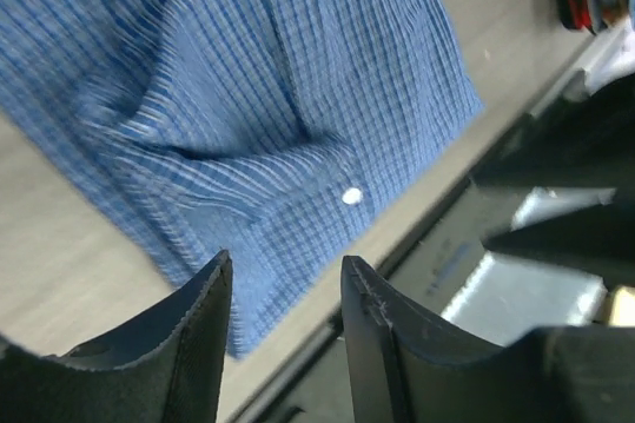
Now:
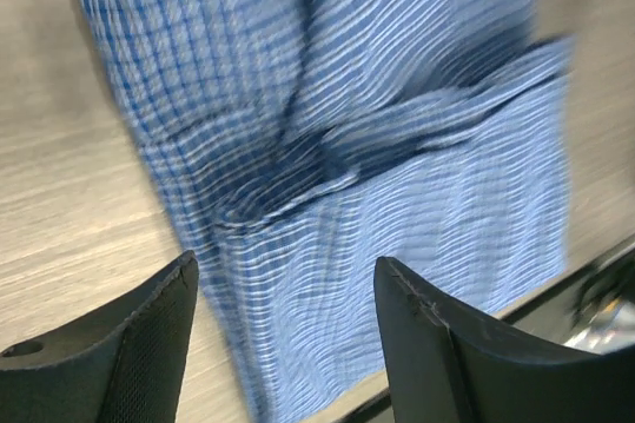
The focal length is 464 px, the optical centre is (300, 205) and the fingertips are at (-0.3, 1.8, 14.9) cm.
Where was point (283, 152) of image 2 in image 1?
[123, 33]
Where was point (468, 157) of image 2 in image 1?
out of view
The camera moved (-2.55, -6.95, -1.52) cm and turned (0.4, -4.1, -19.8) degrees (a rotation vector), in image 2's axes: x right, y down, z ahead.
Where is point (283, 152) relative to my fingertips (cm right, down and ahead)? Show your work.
Match in image 1: (123, 33)
Lens distortion: small
Corrected for the turn = (123, 33) rotated by (-0.4, 4.1, 19.8) degrees = (226, -3)
Shift in y = -3 − 152 = -155 px
Pixels from centre = -3 − 205 = -208 px
Depth = (focal length × move down − pixels from centre × move ahead) / shift = (464 × (-6.95) − (-208) × (-1.52)) / (-155) = (-3224.8 − 316.16) / (-155) = -3540.96 / (-155) = 22.8 cm
Right of the camera = (x − centre x) × depth / focal length = (283 − 300) × 22.8 / 464 = -0.8 cm
Down from the camera = (y − centre y) × depth / focal length = (152 − 205) × 22.8 / 464 = -2.6 cm
From the fingertips = (right, down, depth) − fingertips = (-0.8, -2.6, 22.8) − (-0.3, 1.8, 14.9) = (-0.5, -4.4, 7.9) cm
Between the fingers? no
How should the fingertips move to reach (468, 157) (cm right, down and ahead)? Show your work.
Match in image 1: out of view, so can't triangulate
Estimated depth ≈ 25.0 cm
Right of the camera = (x − centre x) × depth / focal length = (468 − 300) × 25.0 / 464 = 9.1 cm
Down from the camera = (y − centre y) × depth / focal length = (157 − 205) × 25.0 / 464 = -2.6 cm
From the fingertips = (right, down, depth) − fingertips = (9.1, -2.6, 25.0) − (-0.3, 1.8, 14.9) = (9.4, -4.4, 10.1) cm
Between the fingers? no
